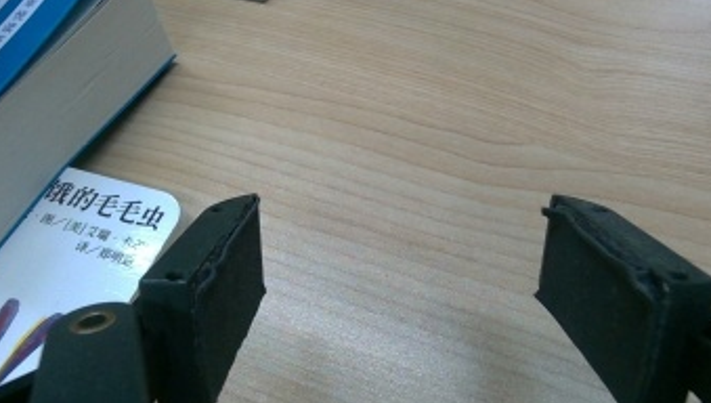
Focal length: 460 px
**Question:** Of the two, the small white picture book near [68, 248] and point [586, 34], which is closest to the camera? Reply in plain English.
**Answer:** Of the small white picture book near [68, 248] and point [586, 34], the one in front from the camera's view is the small white picture book near [68, 248].

**Question:** Which one is more in the foreground, point [638, 349] or the blue book near [15, 59]? Reply in plain English.
**Answer:** Depth-wise, of point [638, 349] and the blue book near [15, 59], the nearer is point [638, 349].

**Question:** For the log: distance between point [586, 34] and the blue book near [15, 59]? No need to be exact. Reply in plain English.
**Answer:** As the crow flies, point [586, 34] to the blue book near [15, 59] is 20 cm.

**Question:** Which of these is closer to the viewer: point [214, 194] or point [644, 246]? Reply in plain English.
**Answer:** Looking at point [214, 194] and point [644, 246], the camera sits closer to point [644, 246].

**Question:** Report the point-to-point distance between point [108, 28] and point [638, 349]. No need to be exact. Reply in plain English.
**Answer:** The distance separating point [108, 28] and point [638, 349] is roughly 17 cm.

**Question:** Compute the depth of point [147, 202] in camera coordinates. No need to be exact. Reply in plain English.
**Answer:** Measured from the camera, point [147, 202] is 14 cm away.

**Question:** Could you check which is nearer to the camera, point [108, 28] or point [294, 61]? Reply in plain English.
**Answer:** Of point [108, 28] and point [294, 61], the lower depth value goes to point [108, 28].

**Question:** What's the spatial distance between the small white picture book near [68, 248] and point [644, 246]? No need to be exact. Reply in plain English.
**Answer:** Between the small white picture book near [68, 248] and point [644, 246], the distance is 14 cm.

